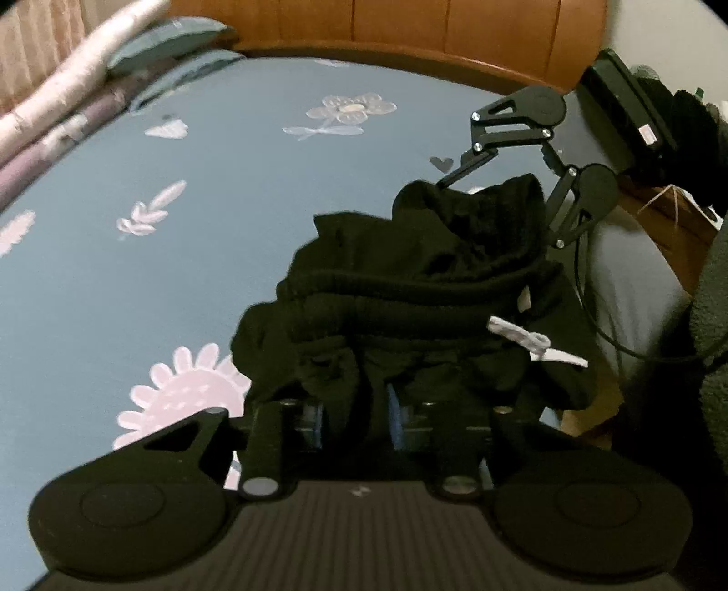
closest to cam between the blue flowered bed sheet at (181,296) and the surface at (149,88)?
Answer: The blue flowered bed sheet at (181,296)
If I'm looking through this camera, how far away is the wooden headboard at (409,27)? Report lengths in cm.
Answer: ~60.5cm
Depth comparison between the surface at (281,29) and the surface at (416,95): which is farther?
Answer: The surface at (281,29)
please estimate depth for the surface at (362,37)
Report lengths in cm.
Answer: ~67.2cm
